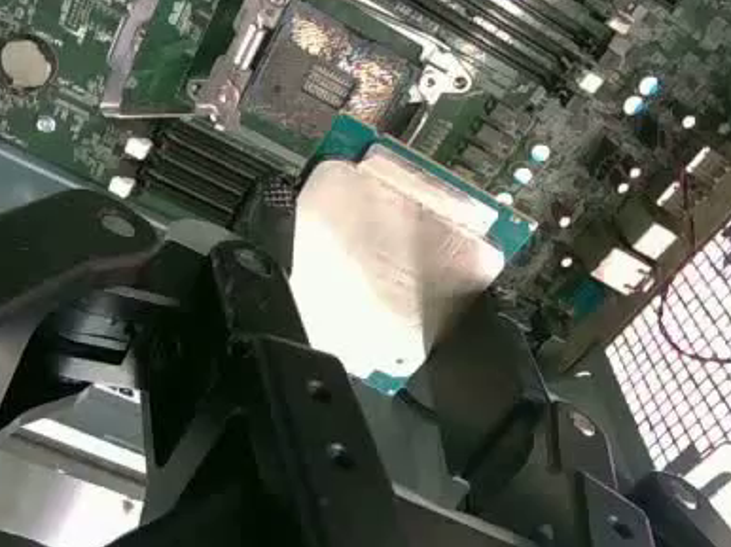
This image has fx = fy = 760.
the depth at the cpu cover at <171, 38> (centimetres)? 30.3
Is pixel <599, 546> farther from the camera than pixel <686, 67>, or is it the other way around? pixel <686, 67>
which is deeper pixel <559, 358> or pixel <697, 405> pixel <559, 358>
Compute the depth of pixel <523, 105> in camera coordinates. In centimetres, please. 32.2
